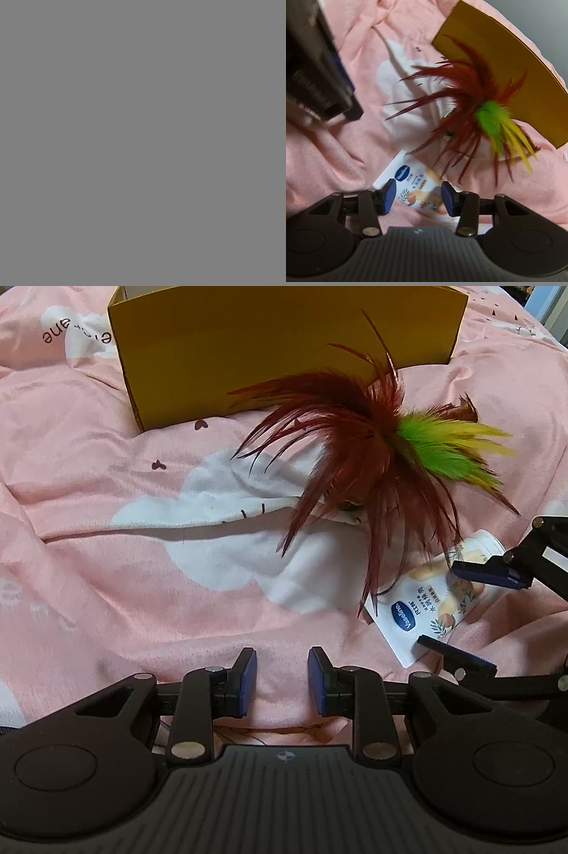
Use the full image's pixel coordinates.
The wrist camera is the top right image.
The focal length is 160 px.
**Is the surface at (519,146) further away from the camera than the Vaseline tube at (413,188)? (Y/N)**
N

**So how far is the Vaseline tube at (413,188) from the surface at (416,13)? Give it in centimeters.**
36.2 cm

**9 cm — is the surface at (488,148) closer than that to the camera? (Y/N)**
N

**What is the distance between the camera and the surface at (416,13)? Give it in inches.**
11.3 in

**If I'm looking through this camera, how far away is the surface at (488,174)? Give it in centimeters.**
18.1 cm

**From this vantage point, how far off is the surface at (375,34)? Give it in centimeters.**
21.5 cm

